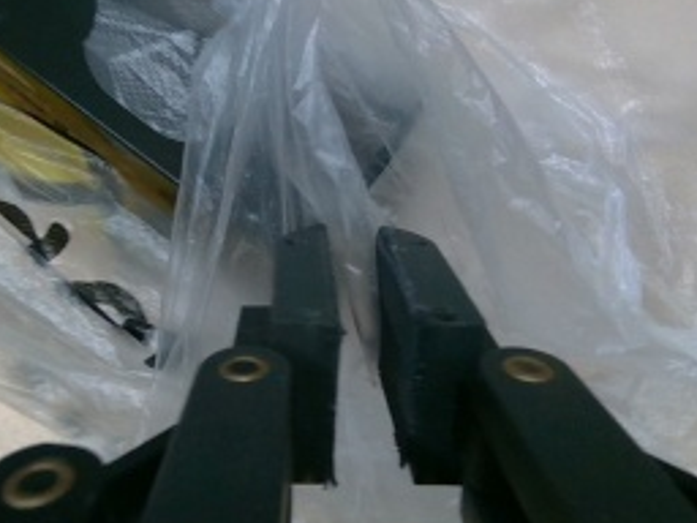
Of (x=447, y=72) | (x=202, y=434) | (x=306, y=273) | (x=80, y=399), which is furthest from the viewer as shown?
(x=447, y=72)

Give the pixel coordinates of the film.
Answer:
(295, 118)

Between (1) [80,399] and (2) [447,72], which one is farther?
(2) [447,72]

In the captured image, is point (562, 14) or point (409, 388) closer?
point (409, 388)

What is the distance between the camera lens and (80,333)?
160 mm

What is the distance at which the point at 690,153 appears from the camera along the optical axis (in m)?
0.187

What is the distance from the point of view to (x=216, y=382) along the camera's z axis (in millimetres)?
68

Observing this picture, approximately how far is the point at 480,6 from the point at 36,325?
0.553 feet

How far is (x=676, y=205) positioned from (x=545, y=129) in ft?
0.144

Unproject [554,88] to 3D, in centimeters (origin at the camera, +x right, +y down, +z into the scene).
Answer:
(6.4, -5.4, 18.9)

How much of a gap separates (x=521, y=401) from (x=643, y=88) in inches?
6.32

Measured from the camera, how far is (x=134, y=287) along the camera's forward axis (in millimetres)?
162

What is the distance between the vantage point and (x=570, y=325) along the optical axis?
0.173 m

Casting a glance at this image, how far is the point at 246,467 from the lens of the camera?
0.056 meters

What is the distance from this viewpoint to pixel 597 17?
0.197 meters

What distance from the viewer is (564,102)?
18.8 centimetres

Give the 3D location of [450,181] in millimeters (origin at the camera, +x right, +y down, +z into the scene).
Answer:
(30, -24, 177)
